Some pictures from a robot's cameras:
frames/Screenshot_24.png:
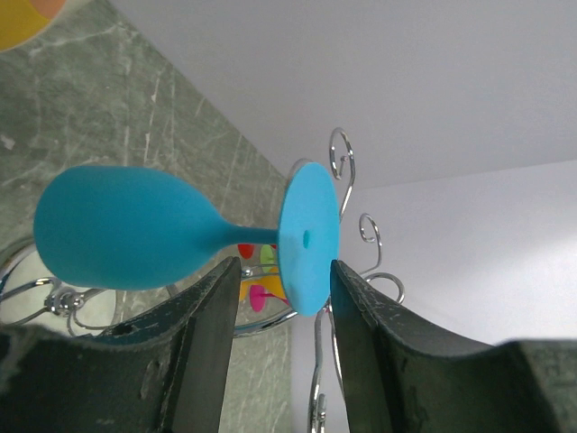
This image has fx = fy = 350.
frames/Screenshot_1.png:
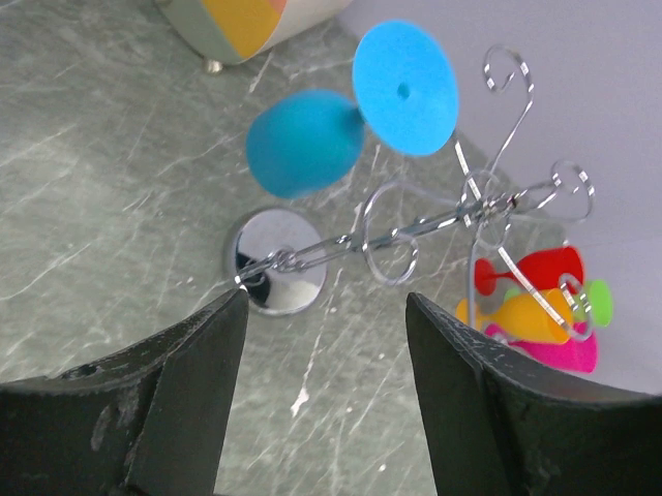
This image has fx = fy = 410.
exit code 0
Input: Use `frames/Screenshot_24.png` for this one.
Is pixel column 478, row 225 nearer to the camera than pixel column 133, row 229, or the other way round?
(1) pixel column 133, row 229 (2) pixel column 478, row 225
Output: (1) pixel column 133, row 229
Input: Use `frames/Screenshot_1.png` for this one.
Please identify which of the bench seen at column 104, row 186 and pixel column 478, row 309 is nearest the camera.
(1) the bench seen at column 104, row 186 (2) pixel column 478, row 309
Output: (1) the bench seen at column 104, row 186
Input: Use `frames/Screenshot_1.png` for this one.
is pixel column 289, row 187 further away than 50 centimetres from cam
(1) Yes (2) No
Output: (2) No
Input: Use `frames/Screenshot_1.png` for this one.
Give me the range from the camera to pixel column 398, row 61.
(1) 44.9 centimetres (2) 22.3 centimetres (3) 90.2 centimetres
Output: (2) 22.3 centimetres
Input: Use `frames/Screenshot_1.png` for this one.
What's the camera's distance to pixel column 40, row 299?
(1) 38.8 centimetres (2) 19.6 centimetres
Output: (1) 38.8 centimetres
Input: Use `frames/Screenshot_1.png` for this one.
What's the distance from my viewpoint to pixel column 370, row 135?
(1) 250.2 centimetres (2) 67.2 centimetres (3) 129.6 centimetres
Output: (2) 67.2 centimetres
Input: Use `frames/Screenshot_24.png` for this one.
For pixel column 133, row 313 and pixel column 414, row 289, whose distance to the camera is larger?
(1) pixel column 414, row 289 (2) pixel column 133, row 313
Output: (1) pixel column 414, row 289
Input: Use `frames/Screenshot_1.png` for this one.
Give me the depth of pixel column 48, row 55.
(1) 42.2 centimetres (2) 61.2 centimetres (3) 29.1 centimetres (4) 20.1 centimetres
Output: (1) 42.2 centimetres
